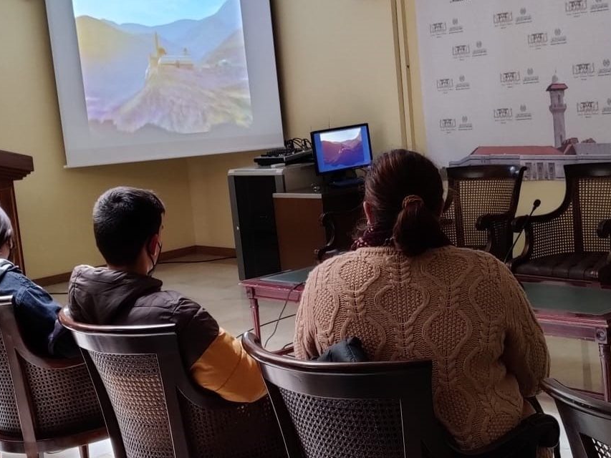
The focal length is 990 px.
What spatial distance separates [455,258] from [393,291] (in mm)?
132

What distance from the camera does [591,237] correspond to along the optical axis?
4921 mm

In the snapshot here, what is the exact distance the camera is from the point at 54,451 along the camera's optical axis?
262 centimetres

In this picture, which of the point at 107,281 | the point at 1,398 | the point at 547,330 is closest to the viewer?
the point at 107,281

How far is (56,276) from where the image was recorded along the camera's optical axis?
7441 mm

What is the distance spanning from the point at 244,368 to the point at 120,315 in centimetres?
31

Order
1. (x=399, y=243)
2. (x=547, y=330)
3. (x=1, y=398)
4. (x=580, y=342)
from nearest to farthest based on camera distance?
(x=399, y=243) < (x=1, y=398) < (x=547, y=330) < (x=580, y=342)

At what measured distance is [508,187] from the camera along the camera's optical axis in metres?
5.12

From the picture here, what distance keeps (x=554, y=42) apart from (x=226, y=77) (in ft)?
8.39

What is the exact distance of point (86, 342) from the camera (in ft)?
7.09

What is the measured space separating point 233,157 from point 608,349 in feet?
15.6

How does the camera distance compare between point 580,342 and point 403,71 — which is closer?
point 580,342

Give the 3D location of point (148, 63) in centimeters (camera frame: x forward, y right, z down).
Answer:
(715, -114, -120)

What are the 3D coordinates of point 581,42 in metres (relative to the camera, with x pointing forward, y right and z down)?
(5.36, 1.44, -0.98)

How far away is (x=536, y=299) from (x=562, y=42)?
223cm

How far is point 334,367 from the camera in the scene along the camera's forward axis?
173 cm

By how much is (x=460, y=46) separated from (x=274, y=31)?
1.64 metres

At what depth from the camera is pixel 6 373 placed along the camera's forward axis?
2656mm

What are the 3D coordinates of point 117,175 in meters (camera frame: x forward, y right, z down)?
(7.65, -1.46, -0.42)

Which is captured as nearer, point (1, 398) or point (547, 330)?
point (1, 398)

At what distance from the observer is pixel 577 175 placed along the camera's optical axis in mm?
4911

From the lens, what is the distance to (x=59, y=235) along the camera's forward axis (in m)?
7.38
